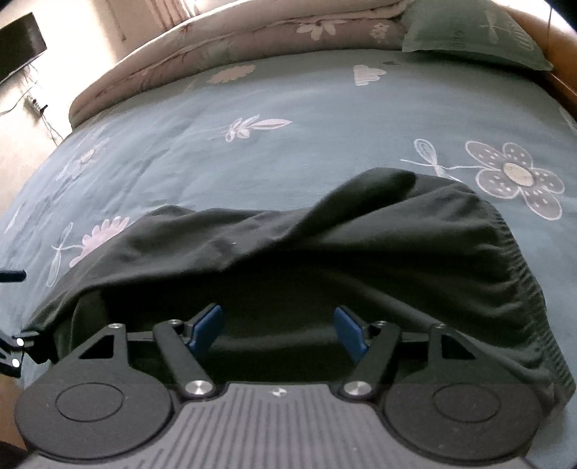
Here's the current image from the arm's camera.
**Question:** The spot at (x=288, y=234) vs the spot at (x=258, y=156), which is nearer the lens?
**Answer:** the spot at (x=288, y=234)

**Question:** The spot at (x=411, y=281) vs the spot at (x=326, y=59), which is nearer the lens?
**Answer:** the spot at (x=411, y=281)

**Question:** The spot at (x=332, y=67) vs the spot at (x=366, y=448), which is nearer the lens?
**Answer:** the spot at (x=366, y=448)

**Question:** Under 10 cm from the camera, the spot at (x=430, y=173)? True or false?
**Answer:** false

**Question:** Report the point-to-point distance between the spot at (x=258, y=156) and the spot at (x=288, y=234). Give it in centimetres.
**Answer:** approx. 22 cm

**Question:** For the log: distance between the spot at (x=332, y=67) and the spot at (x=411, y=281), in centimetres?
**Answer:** approx. 55 cm

